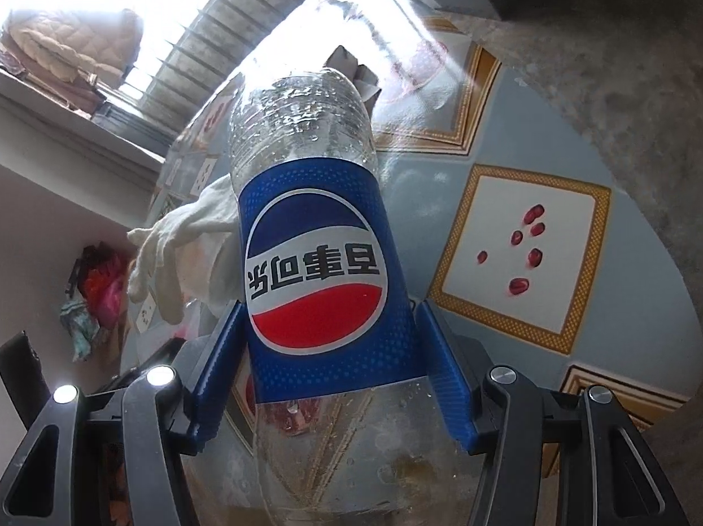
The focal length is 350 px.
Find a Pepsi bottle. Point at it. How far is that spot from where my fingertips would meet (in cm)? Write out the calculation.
Where the fingertips would meet: pixel (339, 320), depth ≈ 12.9 cm
Pepsi bottle: pixel (352, 443), depth ≈ 14.2 cm
Ahead = object depth - fingertip depth = 14.2 - 12.9 = 1.3 cm
Right of the fingertips ≈ 0.7 cm
Down from the fingertips ≈ 6.8 cm
Distance = √(ahead² + right² + down²) = √(1.3² + 0.7² + 6.8²) = 7.0 cm
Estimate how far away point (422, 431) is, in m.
0.123
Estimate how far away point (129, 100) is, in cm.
215.2
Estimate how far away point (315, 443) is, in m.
0.156
